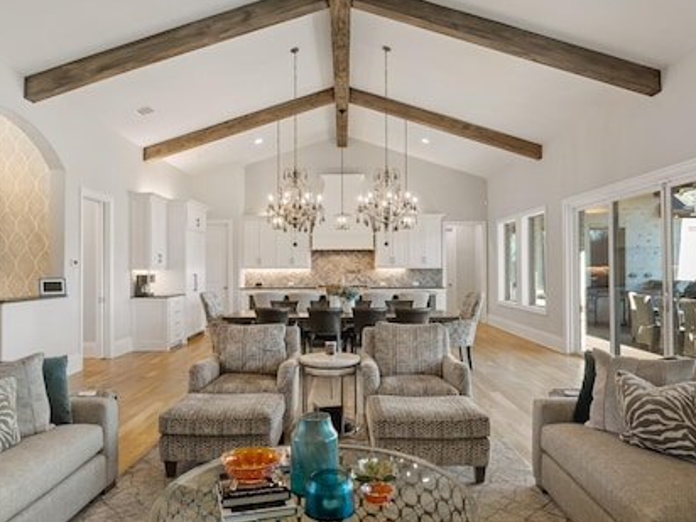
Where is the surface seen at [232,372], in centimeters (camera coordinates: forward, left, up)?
(404, 85, -82)

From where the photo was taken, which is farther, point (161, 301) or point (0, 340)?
point (161, 301)

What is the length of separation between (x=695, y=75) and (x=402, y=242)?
6.42 metres

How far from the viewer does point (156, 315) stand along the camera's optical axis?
8.03 m

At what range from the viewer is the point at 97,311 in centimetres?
738

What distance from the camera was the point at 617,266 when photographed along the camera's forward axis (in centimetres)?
658

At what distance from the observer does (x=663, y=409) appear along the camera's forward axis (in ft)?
7.91

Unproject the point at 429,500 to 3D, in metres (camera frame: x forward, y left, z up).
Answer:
(2.09, -0.31, -0.91)

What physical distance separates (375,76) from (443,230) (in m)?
4.09

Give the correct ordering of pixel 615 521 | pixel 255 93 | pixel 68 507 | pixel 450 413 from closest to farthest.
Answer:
pixel 615 521 → pixel 68 507 → pixel 450 413 → pixel 255 93

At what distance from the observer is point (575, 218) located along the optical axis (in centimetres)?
765

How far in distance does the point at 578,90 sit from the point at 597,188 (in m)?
1.21

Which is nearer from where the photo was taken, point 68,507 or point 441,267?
point 68,507

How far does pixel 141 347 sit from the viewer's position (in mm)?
8041

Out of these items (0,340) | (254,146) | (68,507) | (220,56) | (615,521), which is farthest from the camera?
(254,146)

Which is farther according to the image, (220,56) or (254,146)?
(254,146)

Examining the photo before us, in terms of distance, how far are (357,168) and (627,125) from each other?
600 cm

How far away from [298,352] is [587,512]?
93.7 inches

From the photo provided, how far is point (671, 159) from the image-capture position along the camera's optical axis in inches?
206

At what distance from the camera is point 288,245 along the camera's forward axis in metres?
10.8

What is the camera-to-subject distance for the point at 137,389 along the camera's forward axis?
218 inches

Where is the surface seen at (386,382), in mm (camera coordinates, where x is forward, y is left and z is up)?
(3738, -255, -824)

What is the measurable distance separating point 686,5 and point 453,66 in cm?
277
